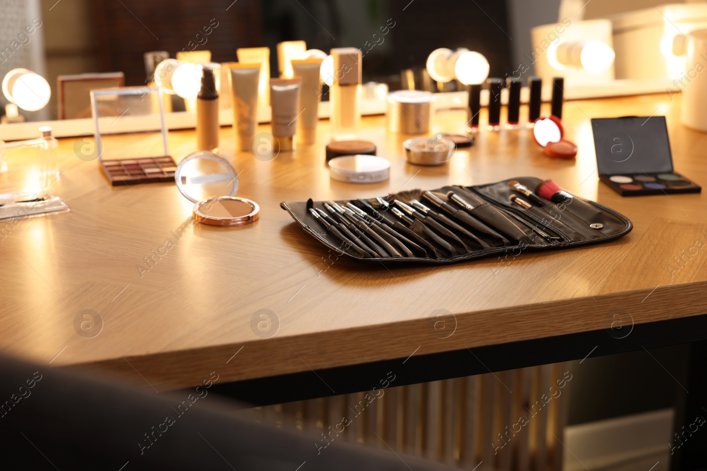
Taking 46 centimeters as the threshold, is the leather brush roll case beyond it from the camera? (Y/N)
Y

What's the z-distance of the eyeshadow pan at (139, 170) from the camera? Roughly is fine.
~123 centimeters

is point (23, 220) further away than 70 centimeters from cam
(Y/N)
Y

